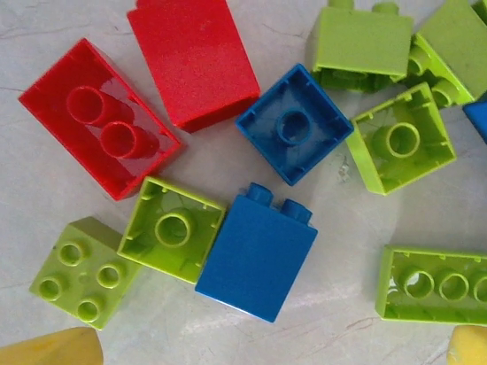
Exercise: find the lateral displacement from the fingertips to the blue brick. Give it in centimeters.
0.5 left
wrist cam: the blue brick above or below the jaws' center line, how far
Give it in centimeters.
0.3 up
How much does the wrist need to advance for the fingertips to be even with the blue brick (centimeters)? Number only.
3.6
